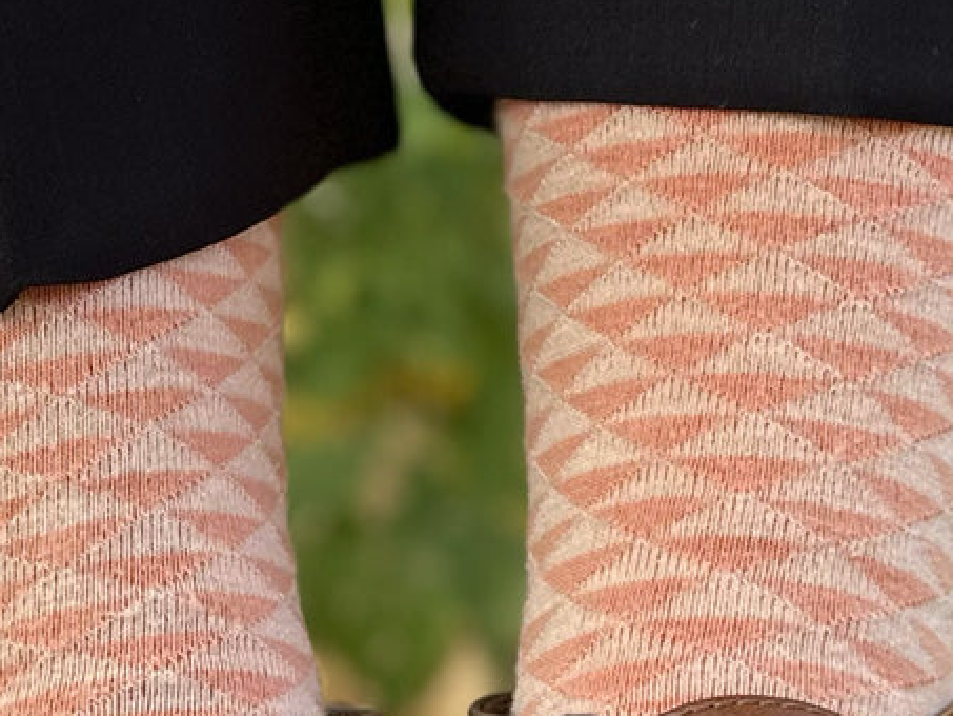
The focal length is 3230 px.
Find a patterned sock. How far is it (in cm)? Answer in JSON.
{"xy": [745, 405], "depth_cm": 73.3}
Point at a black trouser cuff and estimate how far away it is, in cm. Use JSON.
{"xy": [32, 78], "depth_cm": 71.6}
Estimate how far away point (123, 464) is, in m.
0.737
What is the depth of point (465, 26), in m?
0.762
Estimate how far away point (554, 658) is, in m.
0.750
